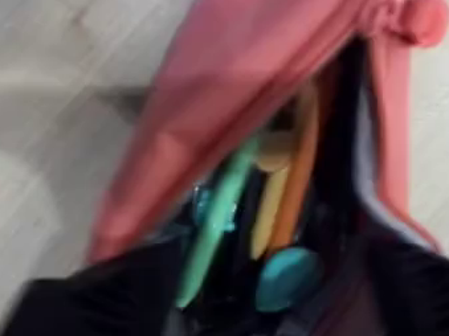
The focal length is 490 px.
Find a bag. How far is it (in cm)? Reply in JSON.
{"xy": [276, 44], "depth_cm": 16.8}
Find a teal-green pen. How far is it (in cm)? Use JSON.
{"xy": [232, 181], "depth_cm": 21.7}
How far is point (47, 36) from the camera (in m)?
0.214
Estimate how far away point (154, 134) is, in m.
0.185
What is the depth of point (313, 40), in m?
0.166
